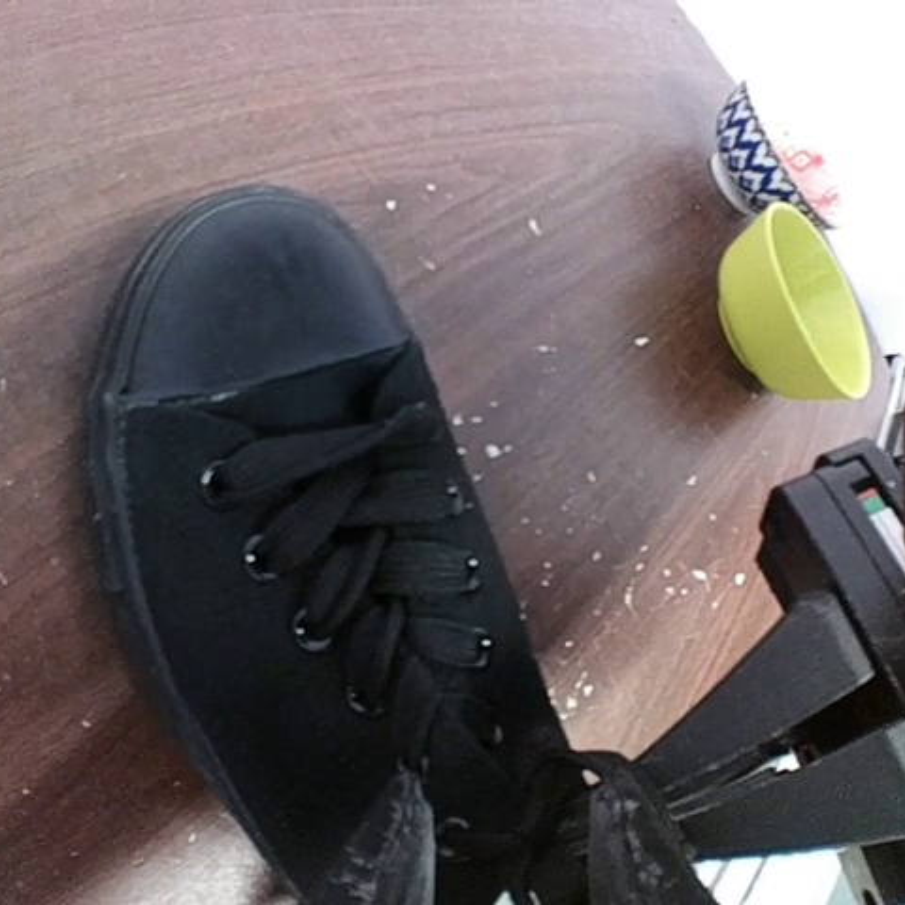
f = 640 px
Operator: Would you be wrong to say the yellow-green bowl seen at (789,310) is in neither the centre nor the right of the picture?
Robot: Yes.
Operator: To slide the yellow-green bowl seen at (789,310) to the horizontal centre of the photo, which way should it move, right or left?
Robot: Left.
